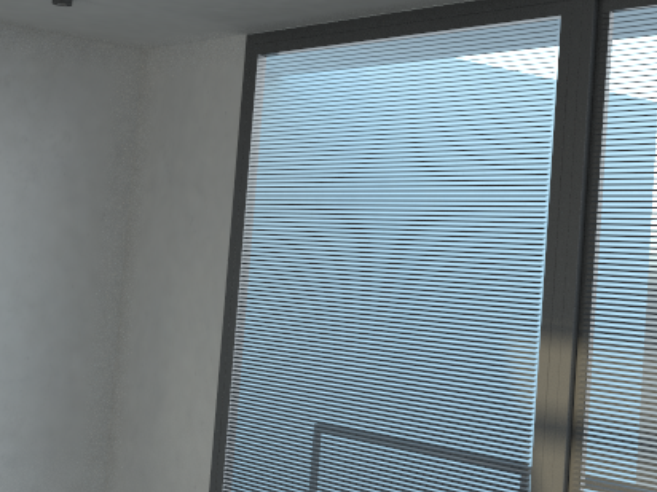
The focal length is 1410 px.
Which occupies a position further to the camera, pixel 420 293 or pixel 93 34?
pixel 93 34

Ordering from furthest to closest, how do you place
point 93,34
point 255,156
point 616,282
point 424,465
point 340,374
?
point 93,34
point 255,156
point 340,374
point 424,465
point 616,282

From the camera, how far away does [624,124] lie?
455cm

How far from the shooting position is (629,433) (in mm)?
4455

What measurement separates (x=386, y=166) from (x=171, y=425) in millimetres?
1794

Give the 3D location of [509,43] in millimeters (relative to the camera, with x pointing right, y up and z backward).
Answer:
(645, 721, -4985)

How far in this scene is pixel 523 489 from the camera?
477cm

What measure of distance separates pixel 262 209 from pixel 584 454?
2.02 m

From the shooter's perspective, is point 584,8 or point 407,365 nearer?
point 584,8

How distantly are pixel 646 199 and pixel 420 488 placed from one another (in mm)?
1421

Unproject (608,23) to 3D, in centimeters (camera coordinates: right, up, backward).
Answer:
(93, 74, -463)

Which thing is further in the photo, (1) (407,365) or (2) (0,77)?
(2) (0,77)

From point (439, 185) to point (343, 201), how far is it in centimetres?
58

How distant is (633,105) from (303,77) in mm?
1806

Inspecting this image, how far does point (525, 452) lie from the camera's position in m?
4.76

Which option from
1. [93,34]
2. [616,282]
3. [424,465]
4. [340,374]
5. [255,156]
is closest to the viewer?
[616,282]

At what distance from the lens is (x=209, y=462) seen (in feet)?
20.5

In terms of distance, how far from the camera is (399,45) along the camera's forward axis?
17.9ft

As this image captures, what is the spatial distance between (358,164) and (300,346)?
79cm

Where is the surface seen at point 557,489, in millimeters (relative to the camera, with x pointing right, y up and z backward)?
(751, -798, -4643)

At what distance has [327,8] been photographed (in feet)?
18.1

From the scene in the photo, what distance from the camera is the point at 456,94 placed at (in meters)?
5.18

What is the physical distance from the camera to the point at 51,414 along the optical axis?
6.76 m
